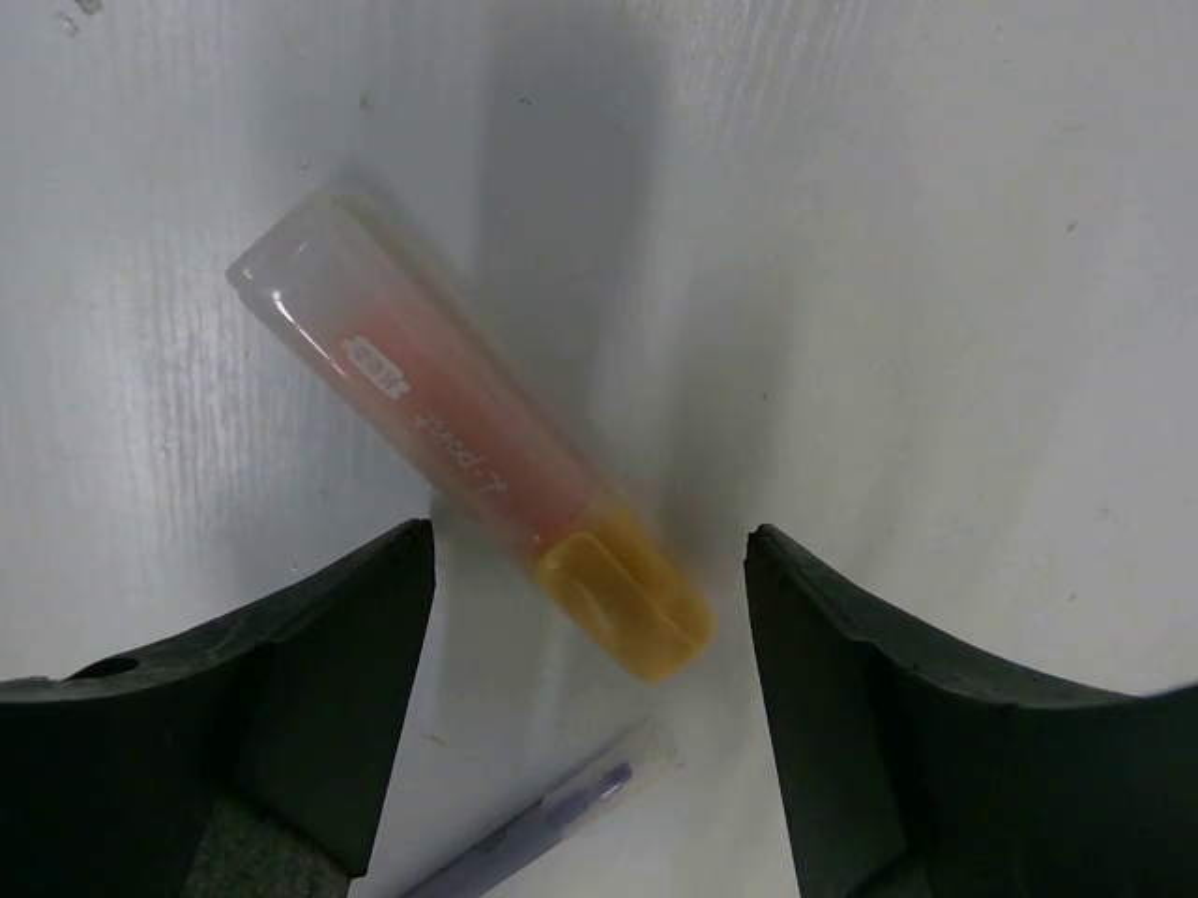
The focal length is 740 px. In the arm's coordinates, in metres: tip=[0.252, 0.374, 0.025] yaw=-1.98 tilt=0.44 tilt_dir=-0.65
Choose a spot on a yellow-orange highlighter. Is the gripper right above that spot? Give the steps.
Yellow-orange highlighter: at (468, 440)
Going straight down, the gripper lands at: (586, 537)
Offset right in the picture ≈ -0.021 m
Offset up in the picture ≈ 0.024 m
Picture right, in the arm's axes = (cos(yaw), sin(yaw)) = (cos(-1.98), sin(-1.98)) = (-0.398, -0.917)
Picture up, in the arm's axes = (-sin(yaw), cos(yaw)) = (0.917, -0.398)
Move = offset right * picture right + offset up * picture up = -0.021 * (-0.398, -0.917) + 0.024 * (0.917, -0.398) = (0.030, 0.010) m
Target = tip + move = (0.252, 0.374) + (0.030, 0.010) = (0.282, 0.384) m
Length of the move = sqrt(0.030^2 + 0.010^2) = 0.032 m
Lined up (within 0.02 m)? 0.032 >= 0.02, so no
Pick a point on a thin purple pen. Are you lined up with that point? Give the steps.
Thin purple pen: at (543, 824)
Going straight down, the gripper lands at: (586, 537)
Offset right in the picture ≈ -0.013 m
Offset up in the picture ≈ -0.092 m
Picture right, in the arm's axes = (cos(yaw), sin(yaw)) = (cos(-1.98), sin(-1.98)) = (-0.398, -0.917)
Picture up, in the arm's axes = (-sin(yaw), cos(yaw)) = (0.917, -0.398)
Move = offset right * picture right + offset up * picture up = -0.013 * (-0.398, -0.917) + (-0.092) * (0.917, -0.398) = (-0.079, 0.049) m
Target = tip + move = (0.252, 0.374) + (-0.079, 0.049) = (0.173, 0.423) m
Length of the move = sqrt((-0.079)^2 + 0.049^2) = 0.093 m
Lined up (within 0.02 m)? 0.093 >= 0.02, so no
